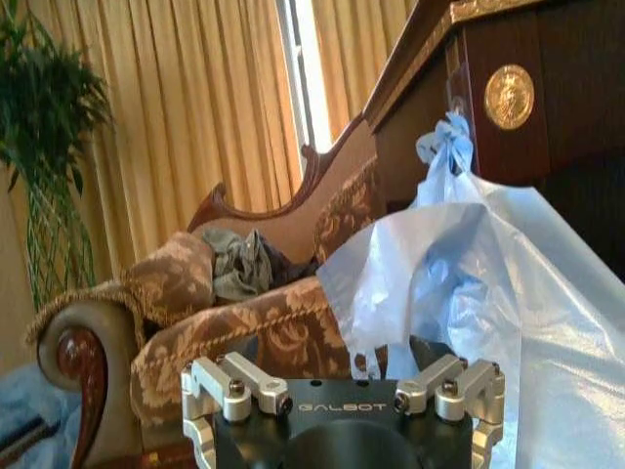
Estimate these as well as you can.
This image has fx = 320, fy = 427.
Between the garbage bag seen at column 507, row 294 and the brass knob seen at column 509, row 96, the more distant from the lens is the brass knob.
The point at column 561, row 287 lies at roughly 0.23 meters from the camera.
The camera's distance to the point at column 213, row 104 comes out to 2.47 meters.
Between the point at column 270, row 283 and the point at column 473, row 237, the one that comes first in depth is the point at column 473, row 237.
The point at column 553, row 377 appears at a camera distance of 0.22 meters.
